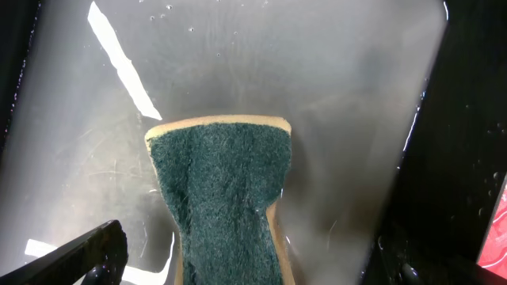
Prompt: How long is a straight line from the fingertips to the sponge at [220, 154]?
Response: 3.3 centimetres.

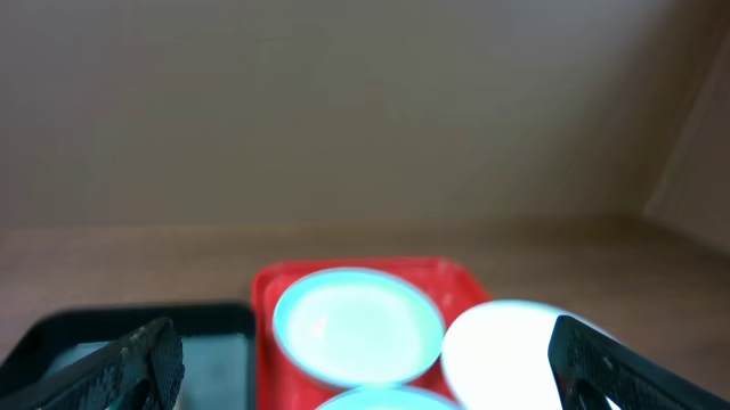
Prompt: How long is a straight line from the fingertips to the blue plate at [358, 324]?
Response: 34.6 centimetres.

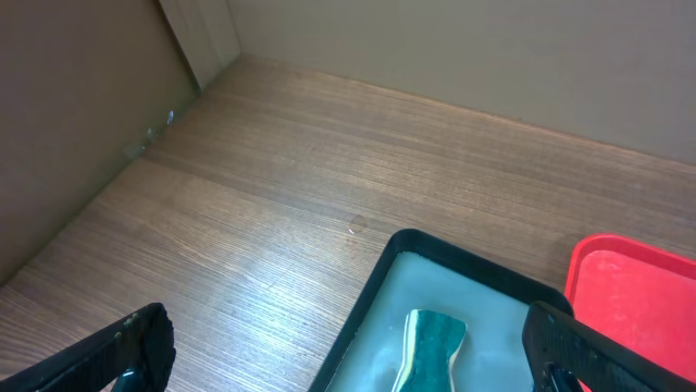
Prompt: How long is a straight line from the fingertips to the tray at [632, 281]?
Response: 42.2 centimetres.

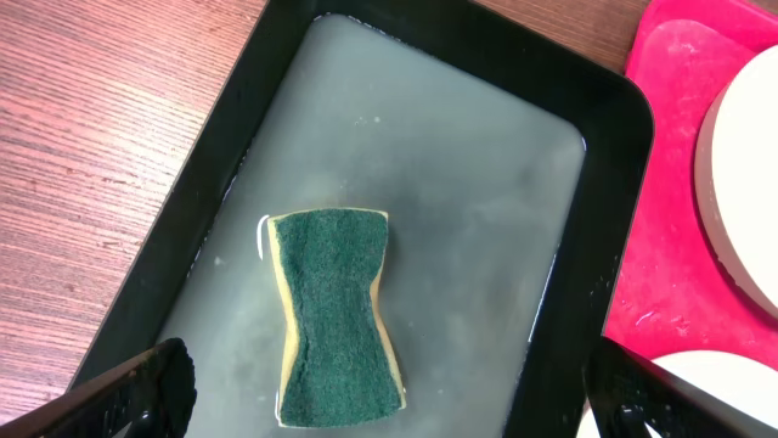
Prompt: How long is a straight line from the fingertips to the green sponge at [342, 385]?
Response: 7.5 centimetres.

